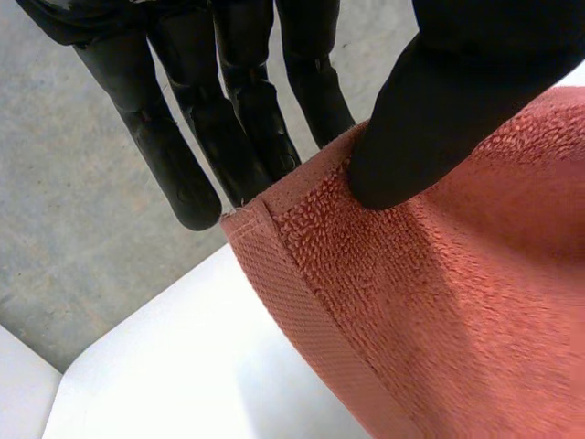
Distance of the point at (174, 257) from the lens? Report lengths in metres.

0.601 metres or so.

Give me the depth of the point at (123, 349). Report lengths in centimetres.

Its depth is about 50.0 centimetres.

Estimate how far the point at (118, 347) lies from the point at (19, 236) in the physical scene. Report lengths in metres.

I'd say 0.213 metres.

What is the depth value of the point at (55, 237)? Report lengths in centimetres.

I'd say 52.8 centimetres.

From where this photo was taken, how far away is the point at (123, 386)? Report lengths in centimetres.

Roughly 42.1 centimetres.

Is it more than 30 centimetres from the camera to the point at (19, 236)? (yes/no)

yes

